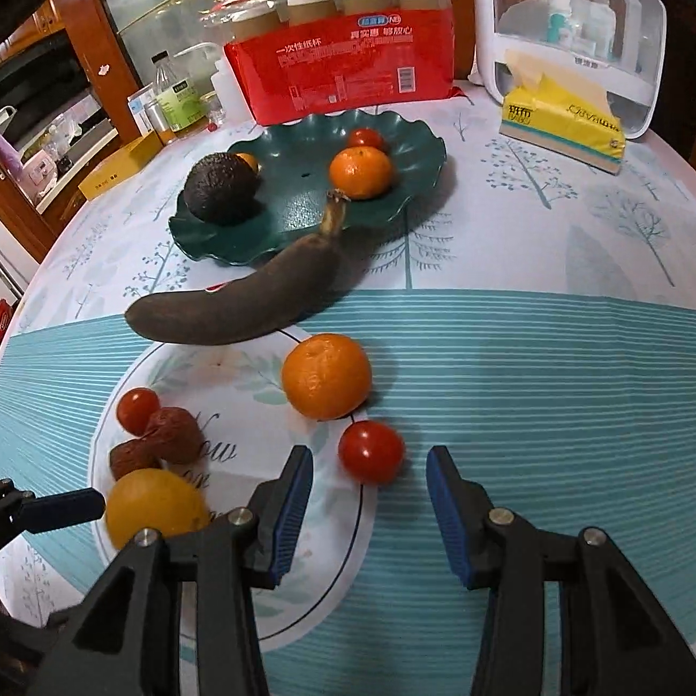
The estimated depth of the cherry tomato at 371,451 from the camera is 12.4cm.
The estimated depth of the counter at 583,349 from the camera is 15.2cm.
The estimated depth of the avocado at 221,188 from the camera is 19.5cm.
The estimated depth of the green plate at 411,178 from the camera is 21.2cm.
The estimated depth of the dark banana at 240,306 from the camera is 16.2cm.
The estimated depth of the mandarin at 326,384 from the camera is 13.0cm.
